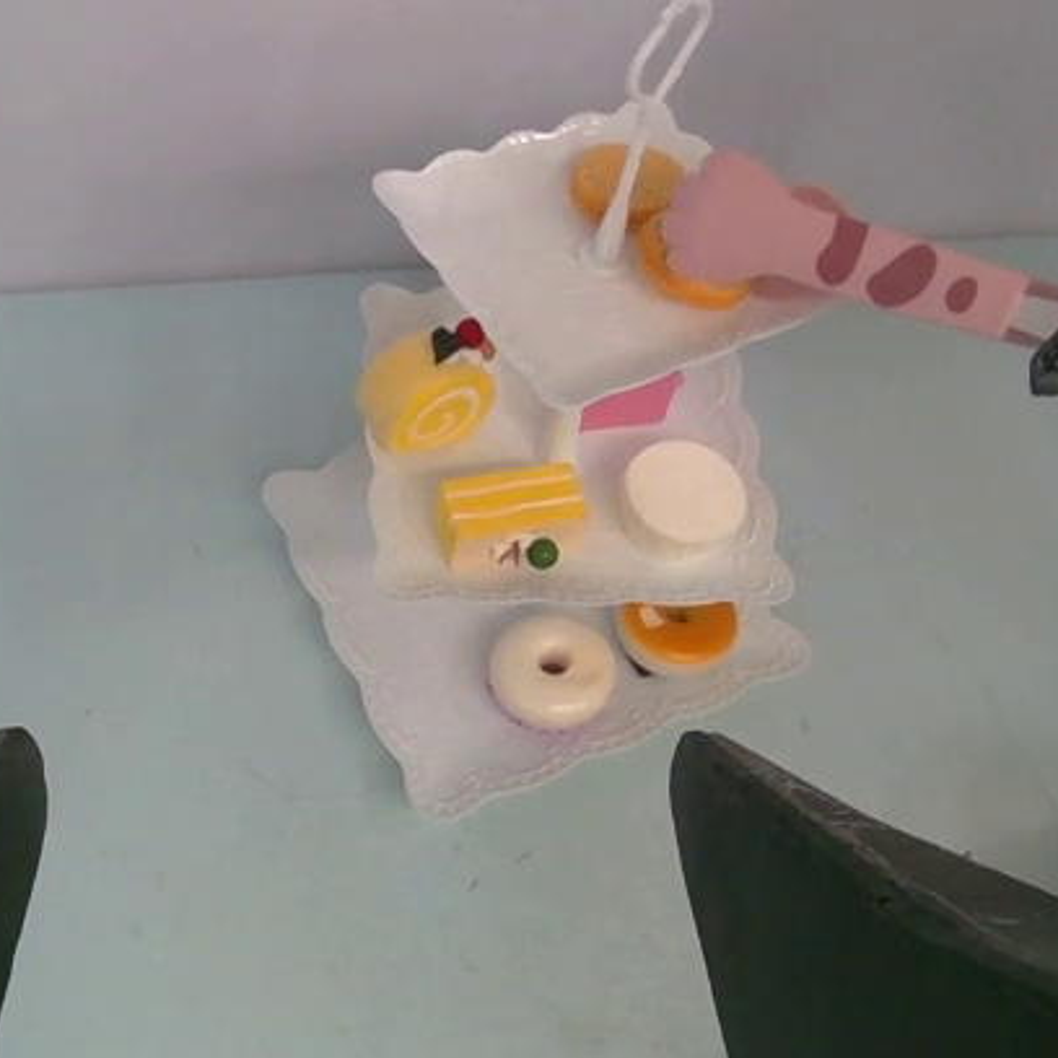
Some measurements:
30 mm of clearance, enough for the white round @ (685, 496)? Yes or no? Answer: no
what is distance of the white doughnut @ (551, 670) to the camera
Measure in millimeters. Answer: Roughly 615 mm.
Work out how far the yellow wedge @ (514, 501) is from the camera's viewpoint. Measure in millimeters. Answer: Roughly 506 mm.
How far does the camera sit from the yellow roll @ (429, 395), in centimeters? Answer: It's 51.4 cm away.
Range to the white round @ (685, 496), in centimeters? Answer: Depth: 51.2 cm.
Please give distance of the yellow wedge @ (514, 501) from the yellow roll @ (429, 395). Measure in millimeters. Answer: About 63 mm.
